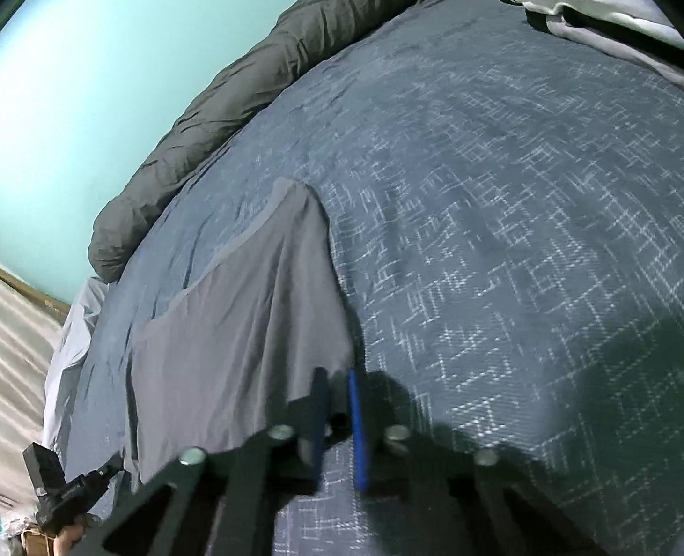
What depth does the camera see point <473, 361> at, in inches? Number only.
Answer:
3.8
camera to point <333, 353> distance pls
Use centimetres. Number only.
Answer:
14.0
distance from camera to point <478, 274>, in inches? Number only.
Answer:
4.5
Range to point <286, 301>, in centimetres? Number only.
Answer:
18.1
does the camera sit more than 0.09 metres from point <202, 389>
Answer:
Yes
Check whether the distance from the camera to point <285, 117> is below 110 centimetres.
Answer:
Yes
